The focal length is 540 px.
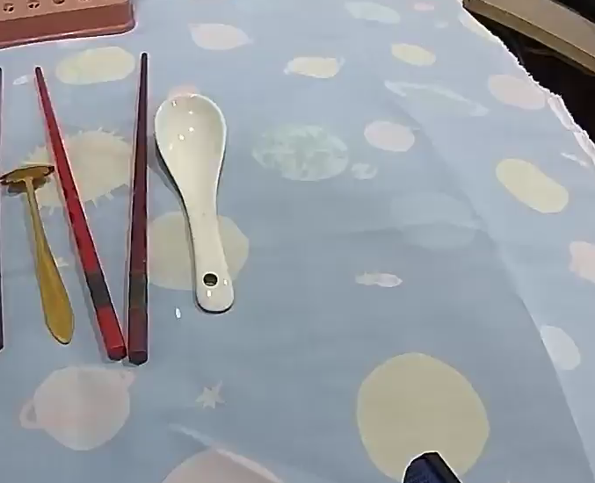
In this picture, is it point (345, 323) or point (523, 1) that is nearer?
point (345, 323)

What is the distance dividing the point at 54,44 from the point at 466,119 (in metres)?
0.298

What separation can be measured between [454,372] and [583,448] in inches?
2.54

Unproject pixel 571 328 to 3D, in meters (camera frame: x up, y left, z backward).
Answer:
(-0.035, -0.130, -0.231)

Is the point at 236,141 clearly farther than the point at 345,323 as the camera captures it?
Yes

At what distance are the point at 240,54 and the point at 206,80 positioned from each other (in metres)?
0.047

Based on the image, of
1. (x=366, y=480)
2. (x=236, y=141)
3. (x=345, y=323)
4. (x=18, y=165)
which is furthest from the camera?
(x=236, y=141)

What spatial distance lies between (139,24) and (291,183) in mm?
222

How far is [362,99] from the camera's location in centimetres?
34.5

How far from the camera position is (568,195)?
0.304 m

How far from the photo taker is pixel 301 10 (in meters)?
0.440

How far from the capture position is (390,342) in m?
0.213

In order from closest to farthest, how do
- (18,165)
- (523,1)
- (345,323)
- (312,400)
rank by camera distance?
(312,400) → (345,323) → (18,165) → (523,1)

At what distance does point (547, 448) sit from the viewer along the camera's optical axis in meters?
0.185

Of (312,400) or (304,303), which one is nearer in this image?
(312,400)

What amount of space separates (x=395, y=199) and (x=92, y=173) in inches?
6.11

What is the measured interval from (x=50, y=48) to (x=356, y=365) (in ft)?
1.045

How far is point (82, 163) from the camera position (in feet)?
0.887

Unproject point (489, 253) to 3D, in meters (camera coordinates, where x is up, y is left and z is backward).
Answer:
(-0.004, -0.094, -0.256)

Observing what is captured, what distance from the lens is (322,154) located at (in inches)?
11.73

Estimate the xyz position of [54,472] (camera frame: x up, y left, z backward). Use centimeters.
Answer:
(-7.6, 7.9, -15.5)

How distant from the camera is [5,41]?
14.12 inches

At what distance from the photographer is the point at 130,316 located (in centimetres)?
20.3
